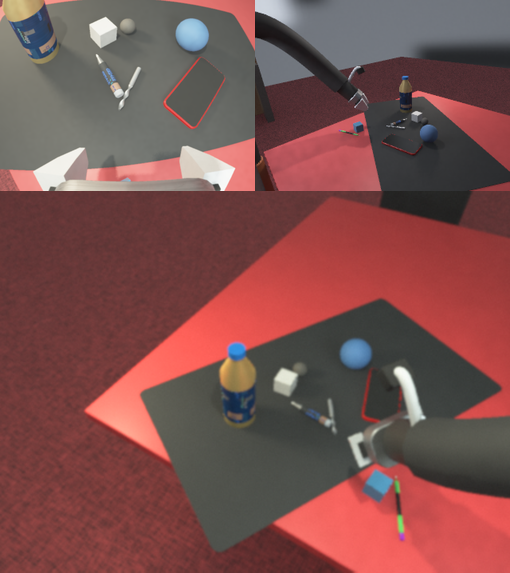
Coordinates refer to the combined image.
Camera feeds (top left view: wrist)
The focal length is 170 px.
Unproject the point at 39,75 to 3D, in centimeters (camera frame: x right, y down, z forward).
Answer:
(-15.7, -3.7, 27.2)

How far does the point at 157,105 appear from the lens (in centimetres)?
27.0

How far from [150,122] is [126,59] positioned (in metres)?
0.12

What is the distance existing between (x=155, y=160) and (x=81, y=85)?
0.17 m

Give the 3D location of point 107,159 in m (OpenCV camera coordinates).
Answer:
(-0.030, 0.092, 0.229)

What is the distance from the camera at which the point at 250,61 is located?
0.34 m

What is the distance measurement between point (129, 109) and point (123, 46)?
127mm

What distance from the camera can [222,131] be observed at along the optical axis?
262mm

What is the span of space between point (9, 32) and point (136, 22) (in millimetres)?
299

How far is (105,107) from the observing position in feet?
0.85

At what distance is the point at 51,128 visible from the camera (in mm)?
238

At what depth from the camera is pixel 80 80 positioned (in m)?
0.28

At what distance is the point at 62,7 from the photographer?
0.35 m

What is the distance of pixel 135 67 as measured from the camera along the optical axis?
0.30m
